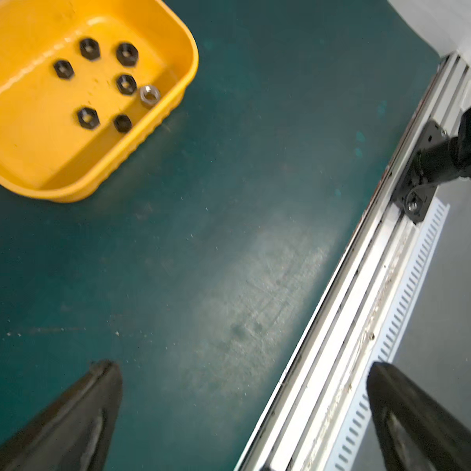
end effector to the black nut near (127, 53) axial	33cm.
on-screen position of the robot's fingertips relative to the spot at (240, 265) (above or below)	Below.
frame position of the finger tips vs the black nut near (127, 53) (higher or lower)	Lower.
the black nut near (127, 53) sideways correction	Left: 15cm.
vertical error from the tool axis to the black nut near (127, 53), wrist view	Up: 12cm.
